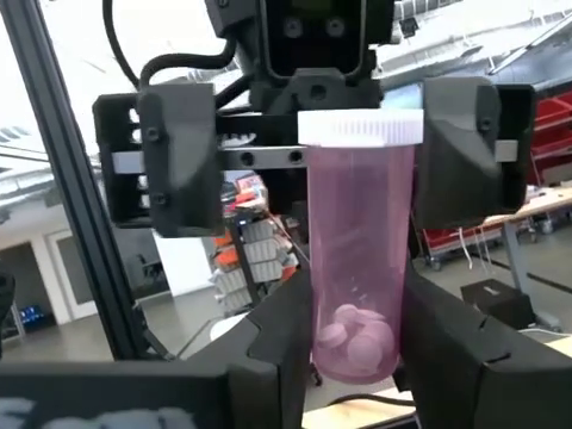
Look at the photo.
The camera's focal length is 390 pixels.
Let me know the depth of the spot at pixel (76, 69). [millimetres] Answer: Somewhere near 3676 millimetres.
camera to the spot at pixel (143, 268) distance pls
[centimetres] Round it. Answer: The depth is 535 centimetres.
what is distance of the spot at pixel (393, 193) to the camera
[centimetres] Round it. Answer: 8 centimetres or so.
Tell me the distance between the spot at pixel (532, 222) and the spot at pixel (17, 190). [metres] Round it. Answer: Roughly 6.12 metres.
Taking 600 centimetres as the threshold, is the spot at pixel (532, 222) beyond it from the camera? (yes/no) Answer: No.
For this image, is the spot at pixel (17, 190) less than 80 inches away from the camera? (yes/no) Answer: No.
